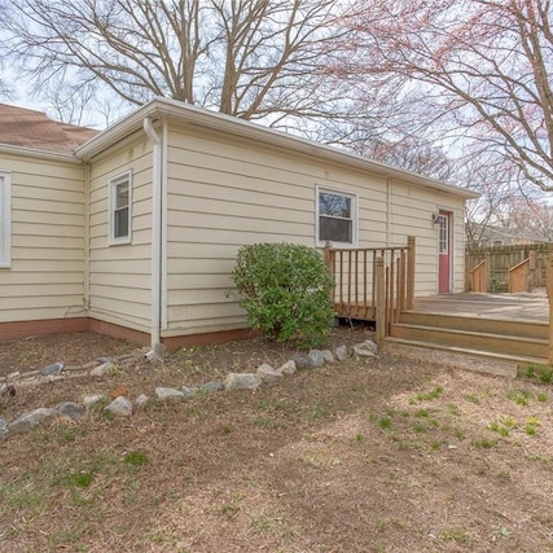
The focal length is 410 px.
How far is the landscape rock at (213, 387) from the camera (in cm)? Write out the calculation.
Edges: (200, 388), (224, 385)
Actual span ≈ 22.8 cm
Span in pixels = √((224 − 200)² + (388 − 385)²) = 24 px
Depth = focal length × actual span / span in pixels = 410 × 22.8 / 24 = 389.5 cm
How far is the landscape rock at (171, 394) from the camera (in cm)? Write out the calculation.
Edges: (155, 393), (184, 393)
Actual span ≈ 25.5 cm
Span in pixels = 184 − 155 = 29 px
Depth = focal length × actual span / span in pixels = 410 × 25.5 / 29 = 360.5 cm
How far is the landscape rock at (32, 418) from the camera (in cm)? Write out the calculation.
Edges: (8, 429), (55, 409)
Actual span ≈ 37.6 cm
Span in pixels = √((55 − 8)² + (429 − 409)²) = 51 px
Depth = focal length × actual span / span in pixels = 410 × 37.6 / 51 = 302.3 cm
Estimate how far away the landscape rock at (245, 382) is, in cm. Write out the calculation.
Edges: (224, 381), (262, 381)
Actual span ≈ 36.0 cm
Span in pixels = 262 − 224 = 38 px
Depth = focal length × actual span / span in pixels = 410 × 36.0 / 38 = 388.4 cm
